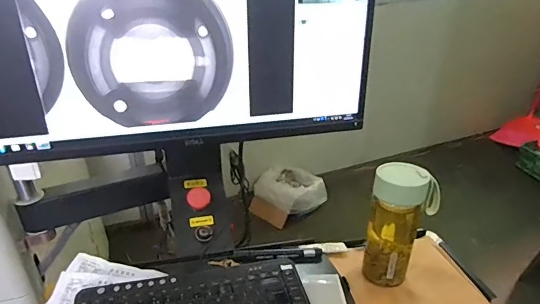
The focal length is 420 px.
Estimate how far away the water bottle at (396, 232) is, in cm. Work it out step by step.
Endpoints: (409, 162), (391, 287)
Real size ≈ 18.6 cm
Size in the image = sqrt((409 - 391)^2 + (287 - 162)^2) = 126 px
Distance = focal length * real size / size in the image = 420 * 18.6 / 126 = 62.0 cm
